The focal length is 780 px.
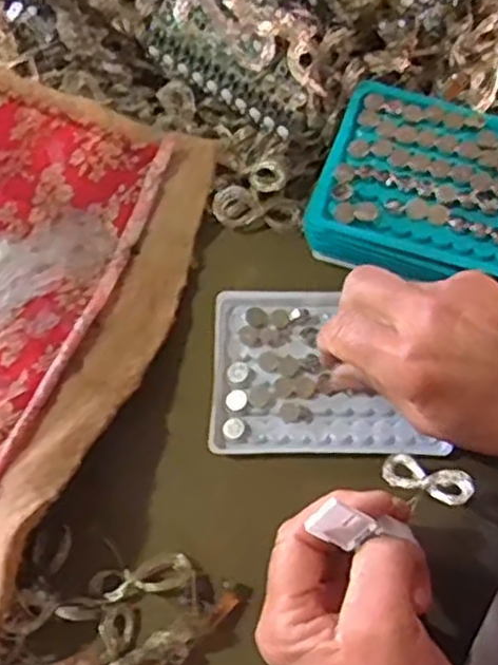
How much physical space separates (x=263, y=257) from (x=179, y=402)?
0.101m

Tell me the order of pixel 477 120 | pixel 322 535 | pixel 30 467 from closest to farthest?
pixel 322 535, pixel 30 467, pixel 477 120

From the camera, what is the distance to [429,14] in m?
0.432

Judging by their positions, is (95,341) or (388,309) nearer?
(388,309)

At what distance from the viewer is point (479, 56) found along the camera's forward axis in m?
0.447

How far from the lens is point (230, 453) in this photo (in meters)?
0.416

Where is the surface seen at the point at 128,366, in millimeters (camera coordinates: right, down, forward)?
(-64, 19, 423)

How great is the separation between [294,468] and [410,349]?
10.1 centimetres

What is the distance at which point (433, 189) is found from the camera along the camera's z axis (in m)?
0.416

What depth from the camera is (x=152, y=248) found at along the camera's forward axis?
0.458m

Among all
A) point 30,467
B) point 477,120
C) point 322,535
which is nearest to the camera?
point 322,535

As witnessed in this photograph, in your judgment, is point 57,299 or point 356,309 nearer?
point 356,309

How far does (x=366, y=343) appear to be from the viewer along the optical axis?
36.2 cm

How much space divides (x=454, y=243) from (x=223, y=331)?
0.138 metres

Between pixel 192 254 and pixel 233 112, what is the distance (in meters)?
0.087

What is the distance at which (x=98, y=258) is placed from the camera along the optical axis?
0.457 meters

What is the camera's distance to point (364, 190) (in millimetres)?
423

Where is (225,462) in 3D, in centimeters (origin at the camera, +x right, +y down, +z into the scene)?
(-1.2, 7.0, 41.3)

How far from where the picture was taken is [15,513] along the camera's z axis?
1.198 feet

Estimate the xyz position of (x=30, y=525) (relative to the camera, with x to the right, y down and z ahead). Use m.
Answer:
(-0.101, 0.090, 0.366)

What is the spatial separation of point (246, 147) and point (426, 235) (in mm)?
130

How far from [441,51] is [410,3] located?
35 millimetres

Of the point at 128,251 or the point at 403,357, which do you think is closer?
the point at 403,357
